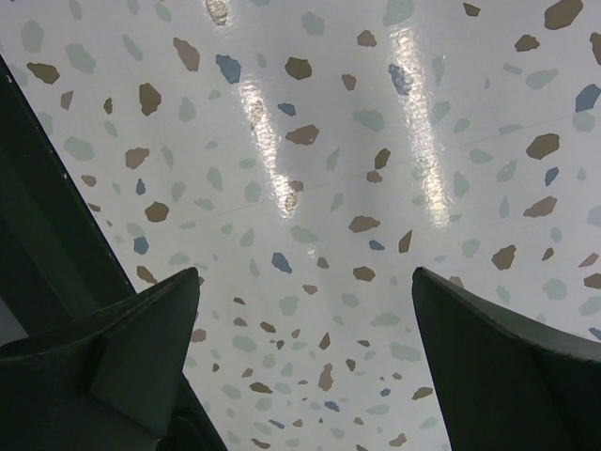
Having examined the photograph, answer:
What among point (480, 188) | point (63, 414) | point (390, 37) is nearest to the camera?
point (63, 414)

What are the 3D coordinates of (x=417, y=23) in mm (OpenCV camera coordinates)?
(61, -116, 204)

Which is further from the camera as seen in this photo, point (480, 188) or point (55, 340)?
point (480, 188)

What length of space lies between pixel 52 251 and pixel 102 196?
0.068 metres

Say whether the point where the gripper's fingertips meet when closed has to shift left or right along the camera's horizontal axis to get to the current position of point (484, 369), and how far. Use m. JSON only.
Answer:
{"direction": "right", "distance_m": 0.044}

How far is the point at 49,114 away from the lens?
0.799ft

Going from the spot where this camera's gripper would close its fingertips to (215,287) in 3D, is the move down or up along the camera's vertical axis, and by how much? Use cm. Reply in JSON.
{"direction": "down", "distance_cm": 2.5}

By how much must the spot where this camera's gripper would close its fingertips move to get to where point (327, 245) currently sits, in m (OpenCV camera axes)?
(0.015, -0.008, 0.114)

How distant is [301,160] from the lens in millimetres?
241

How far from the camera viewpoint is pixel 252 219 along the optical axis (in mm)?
261

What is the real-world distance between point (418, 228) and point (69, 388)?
8.73 inches

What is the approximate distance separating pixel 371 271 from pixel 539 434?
0.199 metres

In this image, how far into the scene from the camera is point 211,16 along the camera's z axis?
0.212 meters

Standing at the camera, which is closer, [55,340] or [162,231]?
[55,340]

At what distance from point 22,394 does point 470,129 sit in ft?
0.775

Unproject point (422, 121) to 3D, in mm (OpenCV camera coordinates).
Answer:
(70, -67, 224)

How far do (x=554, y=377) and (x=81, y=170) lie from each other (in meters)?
0.289

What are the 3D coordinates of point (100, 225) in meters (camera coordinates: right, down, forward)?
(-0.154, -0.005, 0.273)

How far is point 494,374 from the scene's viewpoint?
0.083 m

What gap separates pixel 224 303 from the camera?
0.958 ft

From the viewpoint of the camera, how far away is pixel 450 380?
0.110 metres

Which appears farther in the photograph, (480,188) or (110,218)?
(110,218)

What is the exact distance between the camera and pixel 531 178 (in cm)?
23.2

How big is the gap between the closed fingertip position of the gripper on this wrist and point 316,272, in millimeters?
125

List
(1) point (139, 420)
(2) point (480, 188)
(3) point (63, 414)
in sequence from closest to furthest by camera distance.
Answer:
1. (3) point (63, 414)
2. (1) point (139, 420)
3. (2) point (480, 188)

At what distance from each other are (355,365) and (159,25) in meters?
0.279

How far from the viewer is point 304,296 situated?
0.928 ft
